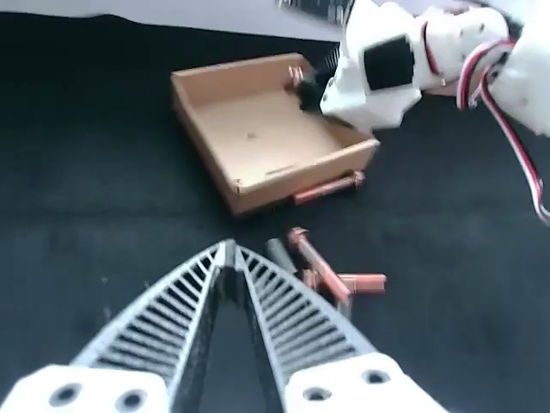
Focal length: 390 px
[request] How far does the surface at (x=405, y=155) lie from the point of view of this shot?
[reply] 45 centimeters.
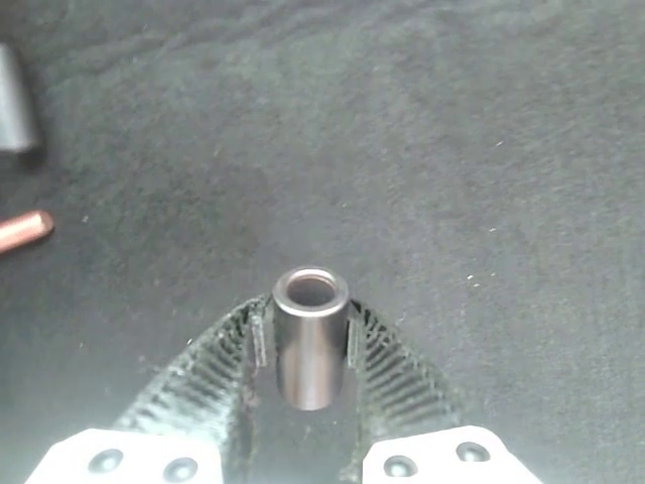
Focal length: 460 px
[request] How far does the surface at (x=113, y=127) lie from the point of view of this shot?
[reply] 17 centimeters.
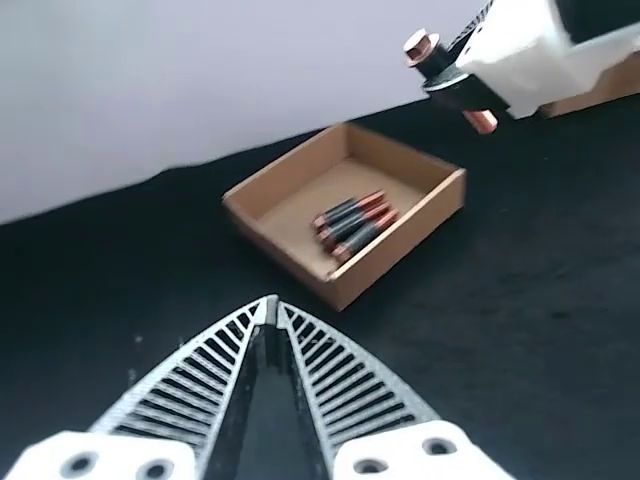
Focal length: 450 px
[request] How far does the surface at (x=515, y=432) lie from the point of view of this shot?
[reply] 26 centimeters.
